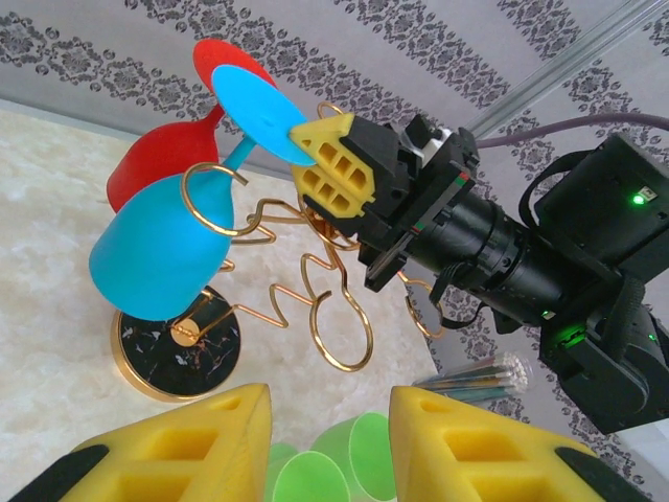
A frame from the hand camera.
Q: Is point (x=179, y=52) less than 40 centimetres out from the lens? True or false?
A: false
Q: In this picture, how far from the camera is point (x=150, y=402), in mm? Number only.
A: 445
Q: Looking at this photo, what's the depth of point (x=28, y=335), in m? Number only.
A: 0.400
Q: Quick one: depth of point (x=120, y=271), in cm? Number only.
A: 26.9
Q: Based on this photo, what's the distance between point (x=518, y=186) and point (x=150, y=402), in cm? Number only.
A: 74.1
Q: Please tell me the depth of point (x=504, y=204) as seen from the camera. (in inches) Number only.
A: 32.7
